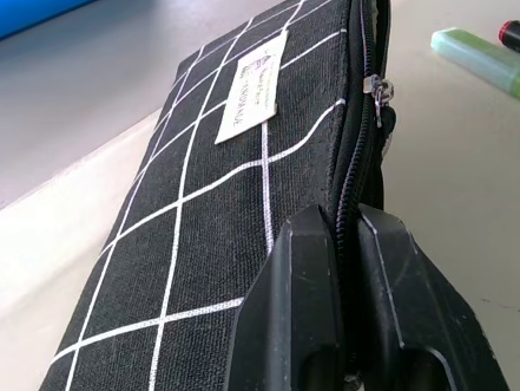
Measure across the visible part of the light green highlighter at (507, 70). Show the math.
True span: about 2.2 cm
Edges: (500, 88), (514, 54)
Span in the image = sqrt((514 - 500)^2 + (88 - 54)^2) = 37 px
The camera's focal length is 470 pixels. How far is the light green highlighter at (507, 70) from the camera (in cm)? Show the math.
Depth = focal length * true span / span in the image = 470 * 2.2 / 37 = 27.9 cm
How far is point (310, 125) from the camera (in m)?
0.136
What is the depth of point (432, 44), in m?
0.342
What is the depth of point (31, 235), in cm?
21.7
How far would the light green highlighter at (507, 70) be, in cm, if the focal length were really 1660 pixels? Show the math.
Depth = focal length * true span / span in the image = 1660 * 2.2 / 37 = 98.7 cm
